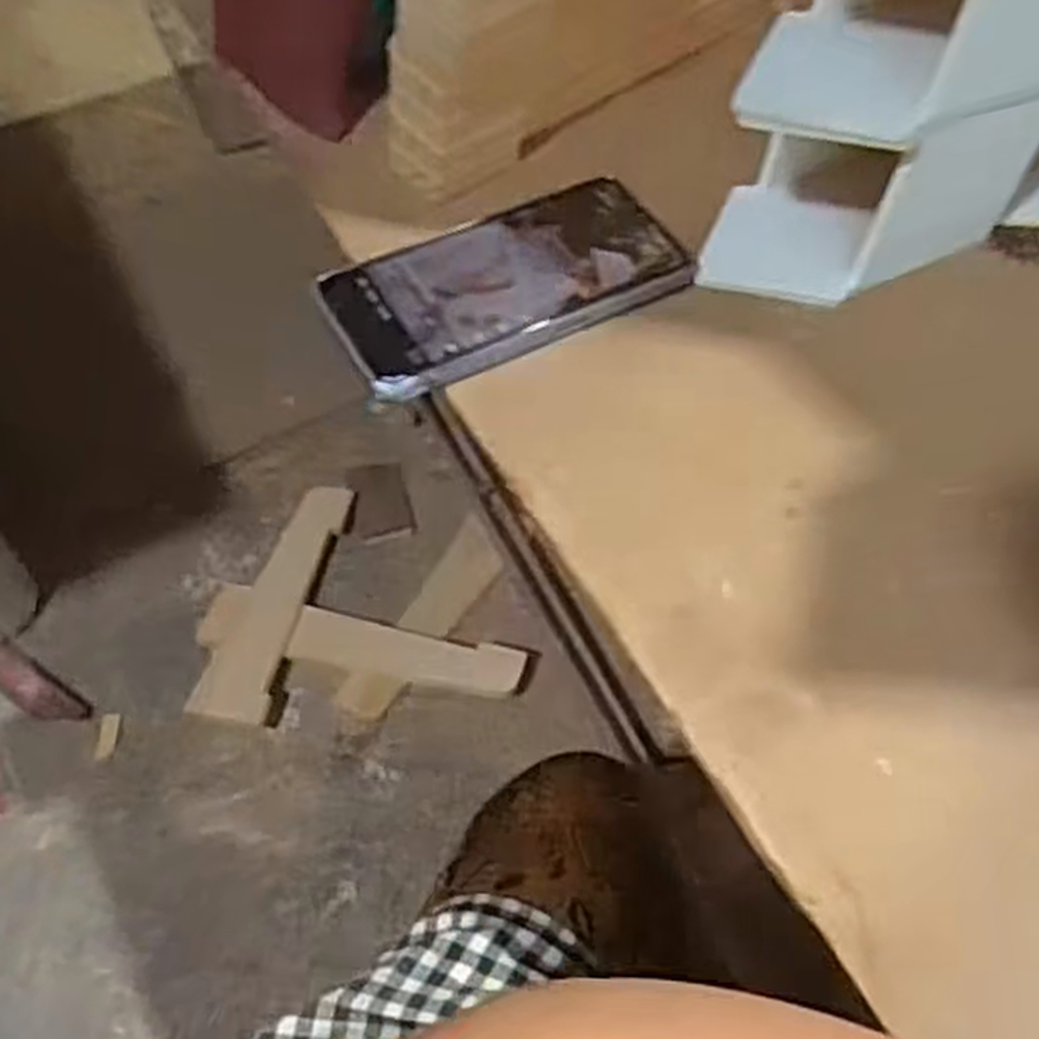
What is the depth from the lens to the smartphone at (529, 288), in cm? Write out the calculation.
Opposite edges: (343, 345), (667, 229)
Real size across the line of sight ~ 15.7 cm
Size in pixels = sqrt((667 - 343)**2 + (345 - 229)**2) = 344 px
Focal length ~ 1070 px
Distance from the camera = focal length * real size / size in pixels = 1070 * 15.7 / 344 = 48.8 cm
